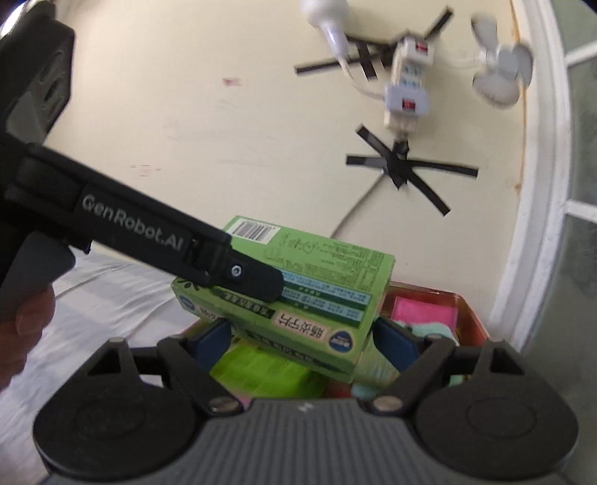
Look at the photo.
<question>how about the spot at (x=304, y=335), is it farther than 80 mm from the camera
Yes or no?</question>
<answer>yes</answer>
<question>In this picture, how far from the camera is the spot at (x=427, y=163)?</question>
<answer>403 mm</answer>
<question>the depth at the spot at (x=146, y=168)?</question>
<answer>457 mm</answer>
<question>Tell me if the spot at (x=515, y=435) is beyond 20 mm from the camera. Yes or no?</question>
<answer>yes</answer>
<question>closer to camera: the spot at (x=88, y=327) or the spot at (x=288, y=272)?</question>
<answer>the spot at (x=288, y=272)</answer>
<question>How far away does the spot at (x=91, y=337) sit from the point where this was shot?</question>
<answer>281 mm</answer>
